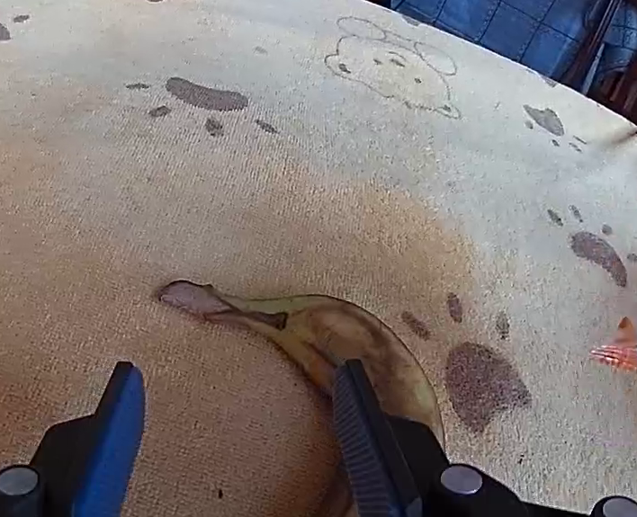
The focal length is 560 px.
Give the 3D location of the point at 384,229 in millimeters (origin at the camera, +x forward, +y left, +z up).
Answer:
(240, -29, 12)

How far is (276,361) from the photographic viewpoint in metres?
0.18

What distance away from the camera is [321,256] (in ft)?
0.72

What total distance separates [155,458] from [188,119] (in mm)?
151

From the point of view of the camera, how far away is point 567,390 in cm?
22.5

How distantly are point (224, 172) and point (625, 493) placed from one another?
22.3cm

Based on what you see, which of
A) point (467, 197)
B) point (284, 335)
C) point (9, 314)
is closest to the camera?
point (9, 314)

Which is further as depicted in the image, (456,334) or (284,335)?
(456,334)

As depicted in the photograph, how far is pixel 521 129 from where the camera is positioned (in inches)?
15.33

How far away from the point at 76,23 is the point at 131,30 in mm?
34

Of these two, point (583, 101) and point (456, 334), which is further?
point (583, 101)

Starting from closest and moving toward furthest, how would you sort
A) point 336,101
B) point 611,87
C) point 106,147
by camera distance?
1. point 106,147
2. point 336,101
3. point 611,87

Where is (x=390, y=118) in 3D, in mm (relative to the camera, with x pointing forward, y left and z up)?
(316, -43, 81)

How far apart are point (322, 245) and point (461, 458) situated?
0.324 ft

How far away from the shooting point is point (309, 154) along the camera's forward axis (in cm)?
25.1

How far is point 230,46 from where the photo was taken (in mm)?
312

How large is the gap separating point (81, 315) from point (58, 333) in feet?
0.03

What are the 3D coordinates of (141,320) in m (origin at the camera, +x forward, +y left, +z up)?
(0.171, 0.056, -0.020)

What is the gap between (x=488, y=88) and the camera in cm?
40.6

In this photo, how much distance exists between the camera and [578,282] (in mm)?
275

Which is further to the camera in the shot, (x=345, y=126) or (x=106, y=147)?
(x=345, y=126)

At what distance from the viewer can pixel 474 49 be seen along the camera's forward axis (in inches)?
17.15
